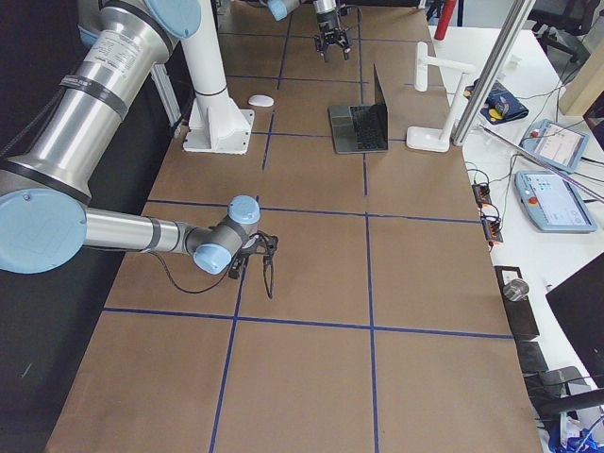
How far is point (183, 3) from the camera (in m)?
0.58
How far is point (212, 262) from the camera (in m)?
0.77
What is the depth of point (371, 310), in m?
1.03
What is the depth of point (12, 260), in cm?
44.2
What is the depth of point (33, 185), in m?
0.46
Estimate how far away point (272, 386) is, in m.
0.92
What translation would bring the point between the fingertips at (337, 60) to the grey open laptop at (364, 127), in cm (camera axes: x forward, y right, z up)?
16.4, 13.4, -21.2
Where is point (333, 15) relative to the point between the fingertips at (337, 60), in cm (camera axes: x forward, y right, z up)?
-11.5, -2.5, 10.5
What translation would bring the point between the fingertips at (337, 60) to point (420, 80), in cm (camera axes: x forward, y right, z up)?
-20.8, 24.6, -15.9
